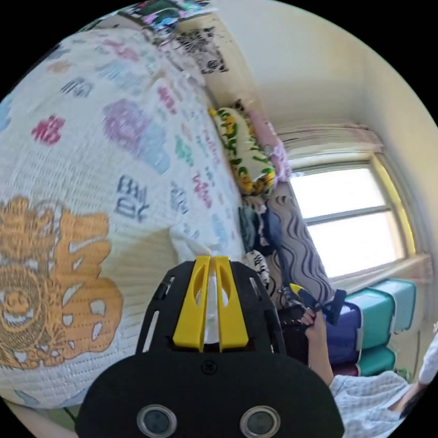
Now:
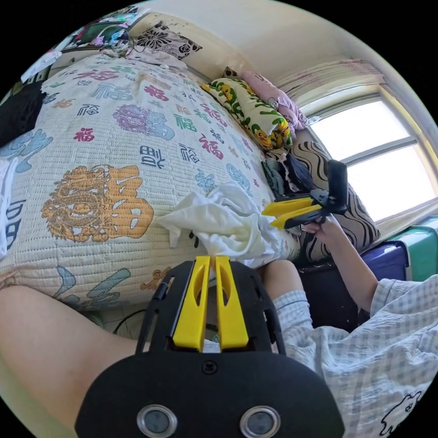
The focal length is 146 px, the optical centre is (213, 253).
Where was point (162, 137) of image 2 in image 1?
[154, 166]
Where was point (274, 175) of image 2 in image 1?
[248, 225]
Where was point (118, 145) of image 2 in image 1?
[88, 165]
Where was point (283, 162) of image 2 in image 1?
[260, 214]
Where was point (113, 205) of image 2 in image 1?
[64, 296]
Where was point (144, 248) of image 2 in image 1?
[113, 361]
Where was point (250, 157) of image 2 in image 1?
[232, 204]
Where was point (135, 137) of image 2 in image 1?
[118, 156]
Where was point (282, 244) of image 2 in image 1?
hidden
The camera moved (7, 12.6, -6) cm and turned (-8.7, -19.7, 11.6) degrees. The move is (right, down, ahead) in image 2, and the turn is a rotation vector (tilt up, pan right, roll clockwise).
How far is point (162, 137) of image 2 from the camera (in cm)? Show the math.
Match in image 1: (154, 166)
Lens distortion: too large to triangulate
Depth ≈ 30.3 cm
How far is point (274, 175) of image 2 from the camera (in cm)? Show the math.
Match in image 1: (248, 225)
Lens distortion: too large to triangulate
Depth ≈ 81.8 cm
